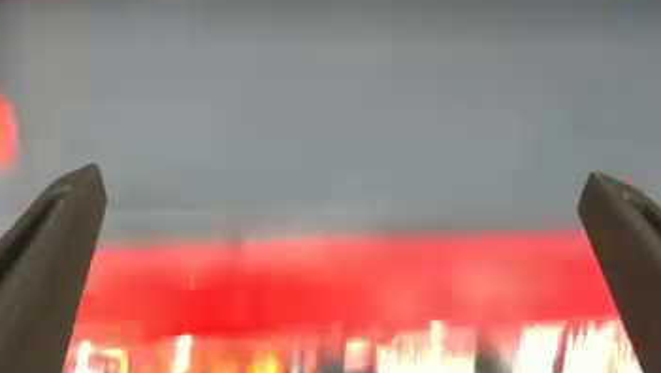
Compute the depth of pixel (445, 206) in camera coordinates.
I'd say 196 millimetres.
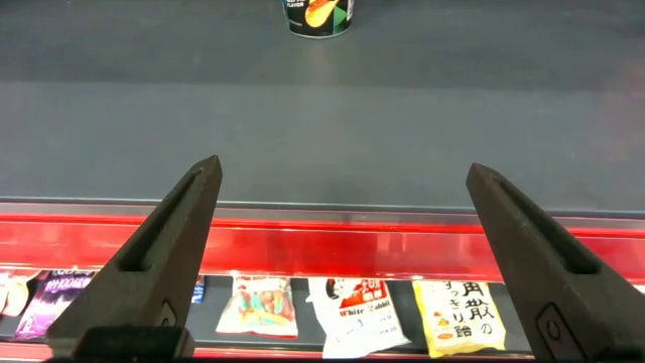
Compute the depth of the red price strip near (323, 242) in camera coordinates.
I'd say 177 millimetres.
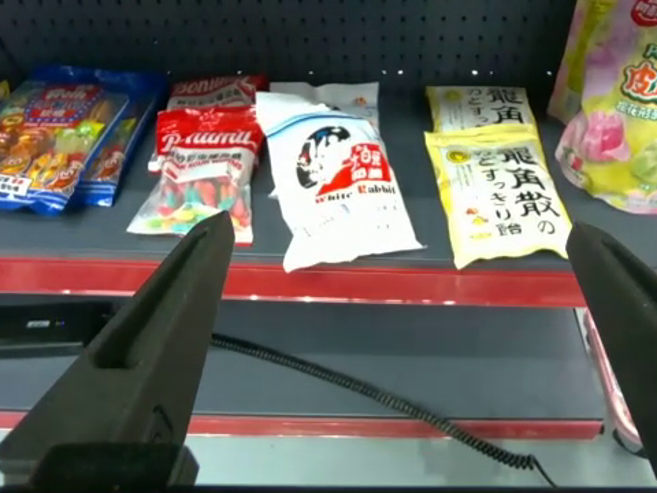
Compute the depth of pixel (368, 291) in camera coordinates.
I'd say 396 millimetres.
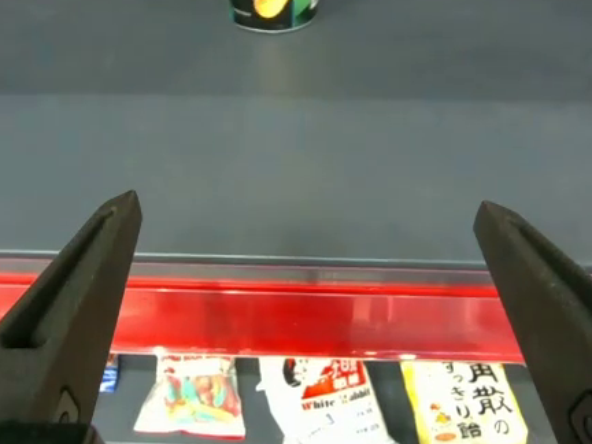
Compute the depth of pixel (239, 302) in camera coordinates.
I'd say 175 millimetres.
